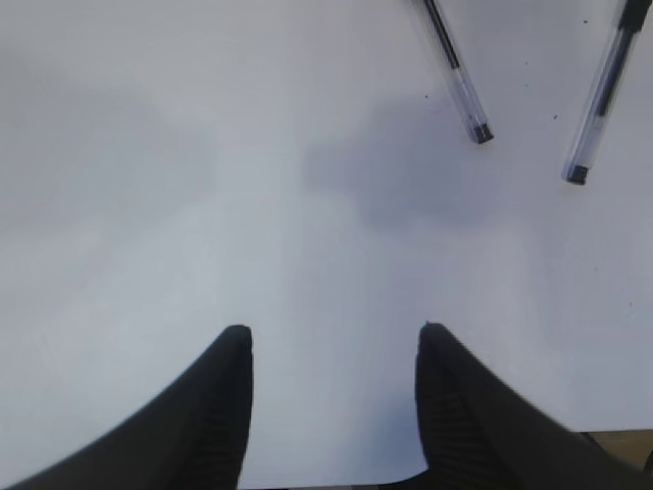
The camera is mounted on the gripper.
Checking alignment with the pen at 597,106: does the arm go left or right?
right
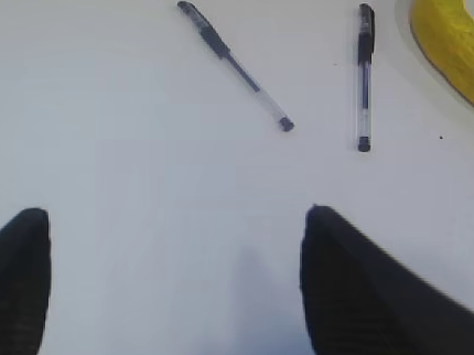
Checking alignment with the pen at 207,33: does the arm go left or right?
right
